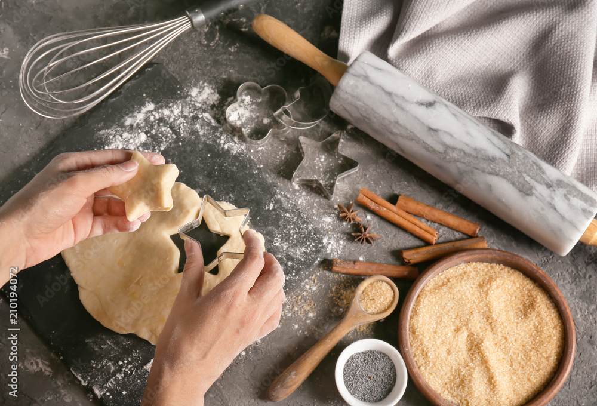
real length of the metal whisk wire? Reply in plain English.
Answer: The span of the metal whisk wire along its longest direction is 17.5 cm.
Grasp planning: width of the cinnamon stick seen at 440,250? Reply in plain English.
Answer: The cinnamon stick seen at 440,250 has a width of 1.2 cm.
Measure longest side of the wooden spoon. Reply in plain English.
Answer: Based on the photo, the length of the wooden spoon is estimated at 15.0 cm.
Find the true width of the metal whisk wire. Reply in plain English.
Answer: To fit around the metal whisk wire, the fingers should spread 6.8 cm.
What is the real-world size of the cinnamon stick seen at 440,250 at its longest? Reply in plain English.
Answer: At full length, the cinnamon stick seen at 440,250 measures close to 8.1 cm.
